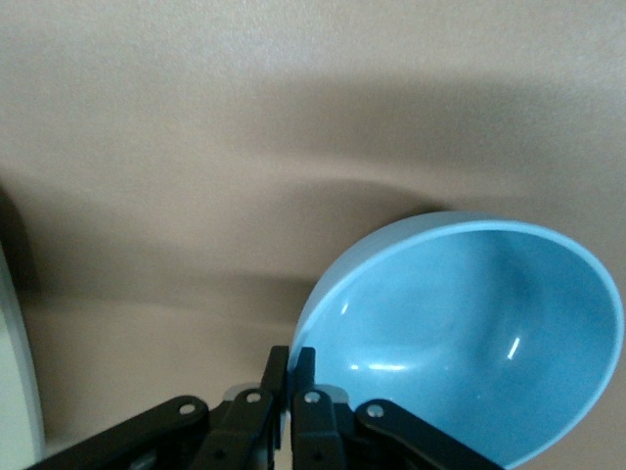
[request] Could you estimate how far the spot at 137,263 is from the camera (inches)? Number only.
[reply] 8
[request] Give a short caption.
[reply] Black gripper at the rim of a blue bowl
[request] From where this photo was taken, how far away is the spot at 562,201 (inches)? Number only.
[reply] 7
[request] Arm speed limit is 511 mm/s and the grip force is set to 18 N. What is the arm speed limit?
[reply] 511 mm/s
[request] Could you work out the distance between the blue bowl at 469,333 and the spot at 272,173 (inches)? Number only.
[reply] 5
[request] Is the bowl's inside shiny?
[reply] Yes, it shows bright reflections
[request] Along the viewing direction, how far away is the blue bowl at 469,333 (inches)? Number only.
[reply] 8
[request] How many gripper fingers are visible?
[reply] Two
